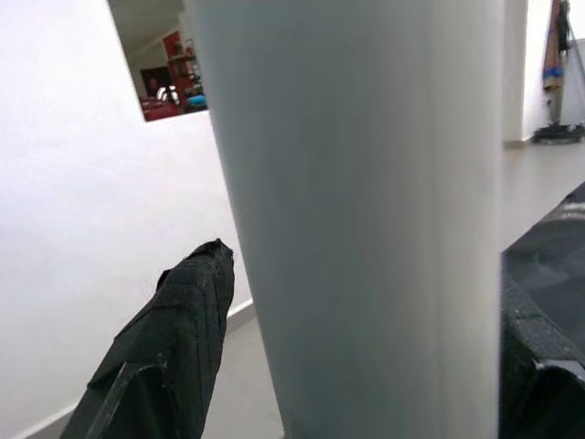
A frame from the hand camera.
- How far away from the viewer does the spot at pixel (x=295, y=401) sit, in inches?
- 2.7 in.
- closer to camera: the spot at pixel (x=558, y=221) or the spot at pixel (x=306, y=422)?
- Should be the spot at pixel (x=306, y=422).
- camera to the spot at pixel (x=157, y=331) distance pls
(in inches)
- It's roughly 2.6 in from the lens.
- distance from camera to the spot at pixel (x=176, y=359), in inches?
- The spot at pixel (x=176, y=359) sits about 2.6 in away.
- How far does the spot at pixel (x=153, y=340) lie from the point of view of this shot, in inches?
- Close to 2.6 in.
- depth of the spot at pixel (x=186, y=379)
(in inches)
- Roughly 2.7 in from the viewpoint.
